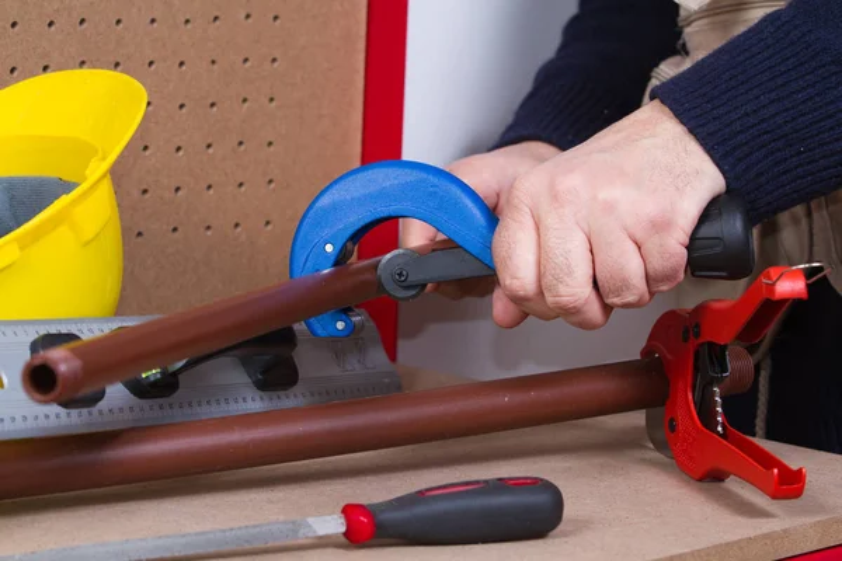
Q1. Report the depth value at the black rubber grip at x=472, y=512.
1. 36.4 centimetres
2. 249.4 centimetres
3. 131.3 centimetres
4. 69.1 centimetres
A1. 4. 69.1 centimetres

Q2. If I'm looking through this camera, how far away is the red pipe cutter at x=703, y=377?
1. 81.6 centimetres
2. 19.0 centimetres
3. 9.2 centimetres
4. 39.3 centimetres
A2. 1. 81.6 centimetres

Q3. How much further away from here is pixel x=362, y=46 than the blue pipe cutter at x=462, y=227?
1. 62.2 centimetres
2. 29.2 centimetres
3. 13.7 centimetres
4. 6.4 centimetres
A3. 2. 29.2 centimetres

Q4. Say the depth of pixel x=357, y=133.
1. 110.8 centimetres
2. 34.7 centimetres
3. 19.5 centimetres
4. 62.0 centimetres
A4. 1. 110.8 centimetres

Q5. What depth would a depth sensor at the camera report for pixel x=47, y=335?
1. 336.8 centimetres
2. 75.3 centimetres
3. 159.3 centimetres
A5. 2. 75.3 centimetres

